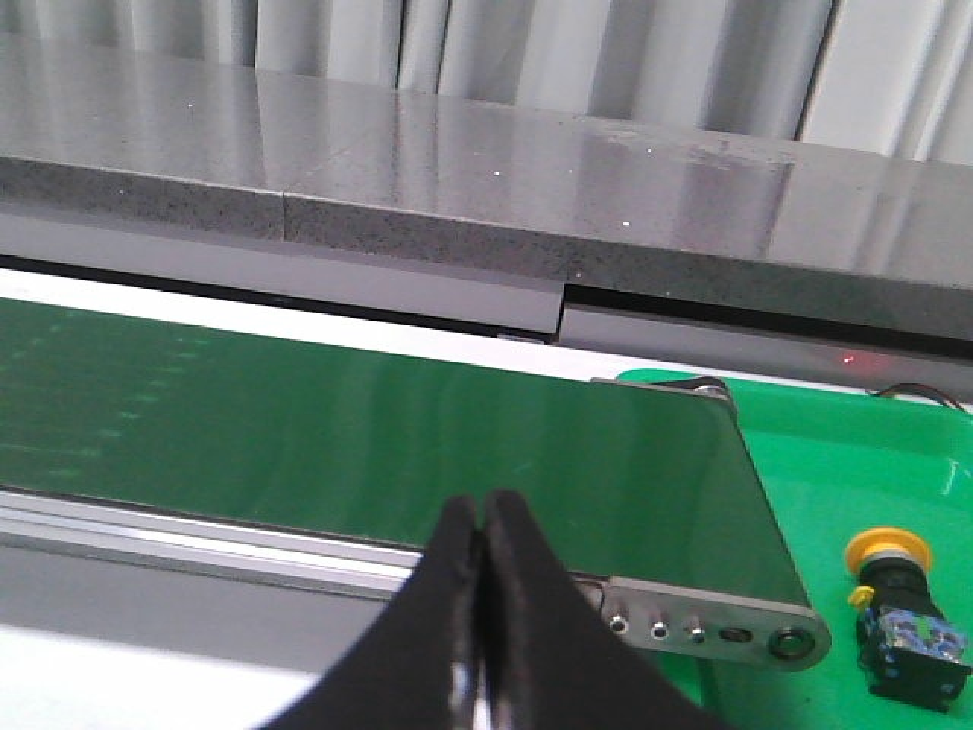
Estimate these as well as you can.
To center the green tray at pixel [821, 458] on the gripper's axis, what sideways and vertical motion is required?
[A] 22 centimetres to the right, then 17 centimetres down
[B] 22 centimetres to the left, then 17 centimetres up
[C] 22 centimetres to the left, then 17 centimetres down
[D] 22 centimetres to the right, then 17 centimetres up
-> A
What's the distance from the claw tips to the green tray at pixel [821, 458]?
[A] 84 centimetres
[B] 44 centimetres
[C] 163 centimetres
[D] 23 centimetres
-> B
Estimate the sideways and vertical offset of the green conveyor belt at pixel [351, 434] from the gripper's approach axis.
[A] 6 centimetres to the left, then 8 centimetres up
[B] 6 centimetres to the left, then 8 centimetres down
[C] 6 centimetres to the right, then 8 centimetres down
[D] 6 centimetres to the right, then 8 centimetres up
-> B
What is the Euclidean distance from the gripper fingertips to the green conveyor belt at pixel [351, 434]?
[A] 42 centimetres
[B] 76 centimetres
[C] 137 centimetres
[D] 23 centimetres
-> D
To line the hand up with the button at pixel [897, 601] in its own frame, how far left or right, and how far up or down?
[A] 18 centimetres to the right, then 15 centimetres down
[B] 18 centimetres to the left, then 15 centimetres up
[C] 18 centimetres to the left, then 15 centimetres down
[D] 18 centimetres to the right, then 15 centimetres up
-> A
